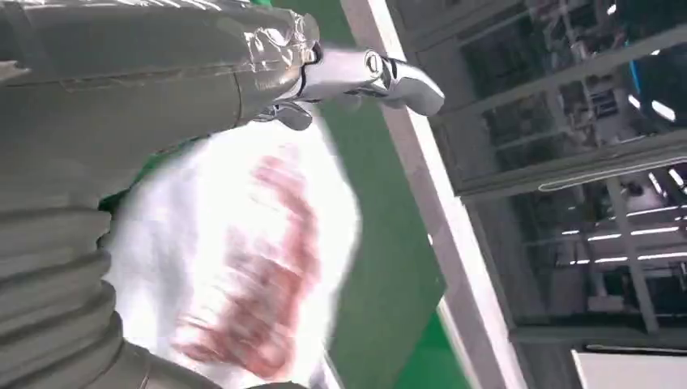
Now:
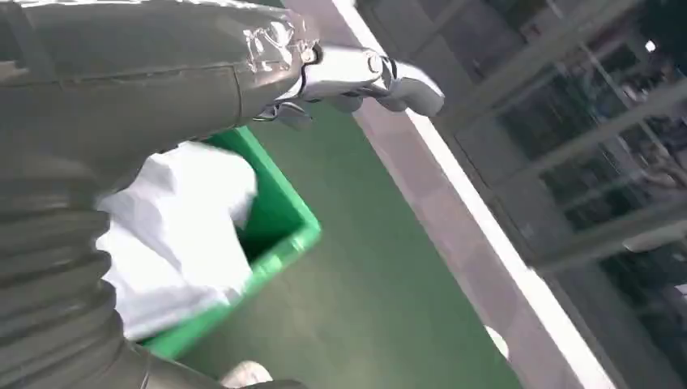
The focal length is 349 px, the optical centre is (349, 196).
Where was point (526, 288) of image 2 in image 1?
[447, 214]
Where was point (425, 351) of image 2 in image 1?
[372, 231]
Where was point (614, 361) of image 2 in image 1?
[500, 280]
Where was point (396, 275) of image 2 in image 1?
[357, 162]
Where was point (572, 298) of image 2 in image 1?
[482, 228]
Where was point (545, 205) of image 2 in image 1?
[481, 143]
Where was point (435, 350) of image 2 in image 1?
[380, 232]
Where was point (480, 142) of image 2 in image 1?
[439, 70]
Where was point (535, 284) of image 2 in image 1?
[455, 211]
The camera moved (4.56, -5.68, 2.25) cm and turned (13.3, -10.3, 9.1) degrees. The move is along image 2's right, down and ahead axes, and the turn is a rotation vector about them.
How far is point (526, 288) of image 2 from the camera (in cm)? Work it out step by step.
In image 1: (447, 214)
Lens distortion: small
Without the rotation = (447, 214) rotated by (-13.3, 10.3, -9.1) degrees = (533, 279)
Shift in y = 279 - 288 = -9 px, too small to triangulate
Estimated depth: about 213.2 cm
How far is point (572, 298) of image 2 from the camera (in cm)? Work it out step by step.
In image 1: (482, 228)
Lens distortion: small
Without the rotation = (482, 228) rotated by (-13.3, 10.3, -9.1) degrees = (579, 290)
Shift in y = 290 - 298 = -8 px, too small to triangulate
Estimated depth: about 218.4 cm
